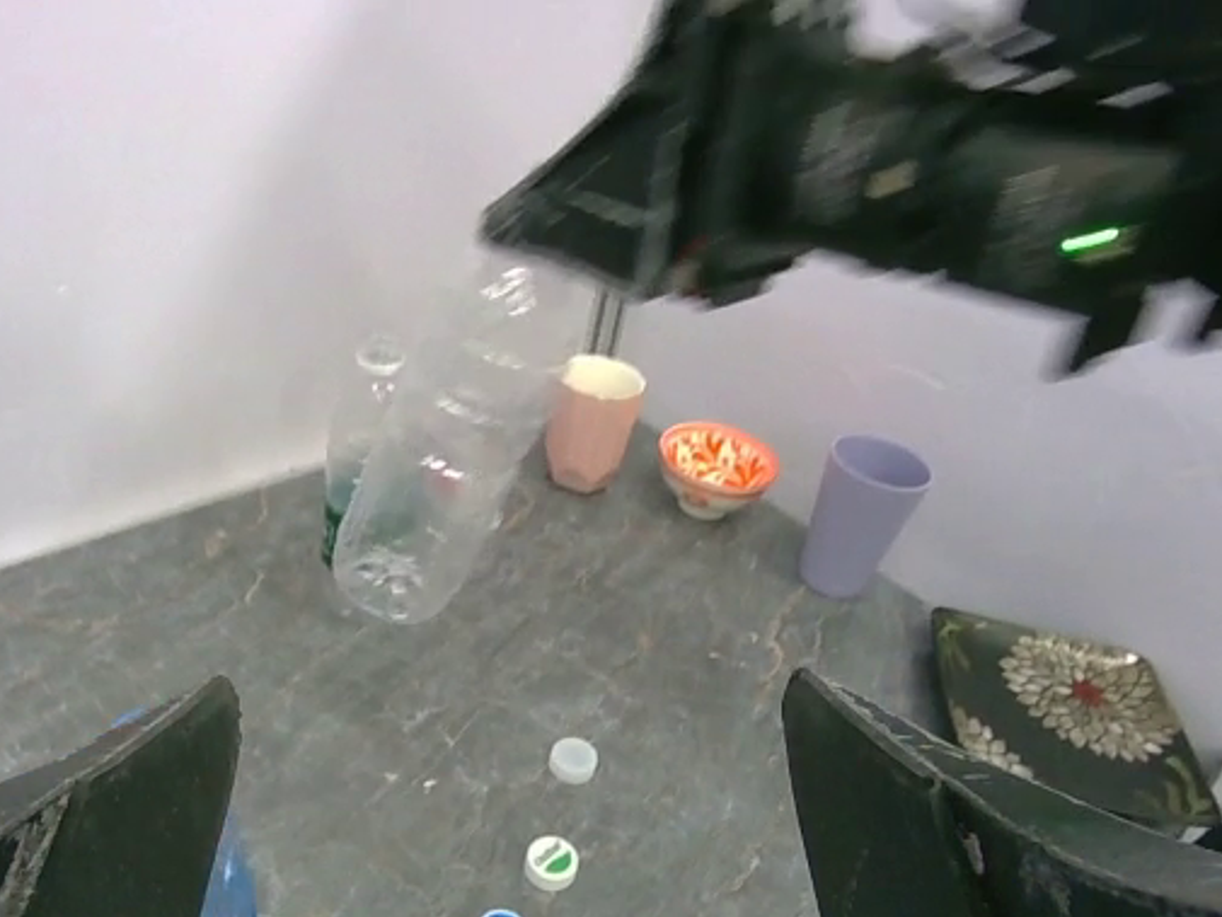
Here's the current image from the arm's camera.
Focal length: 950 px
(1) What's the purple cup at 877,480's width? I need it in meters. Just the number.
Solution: 0.069
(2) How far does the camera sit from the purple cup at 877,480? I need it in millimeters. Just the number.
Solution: 827
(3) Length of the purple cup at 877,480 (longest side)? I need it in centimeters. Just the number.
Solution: 14.3
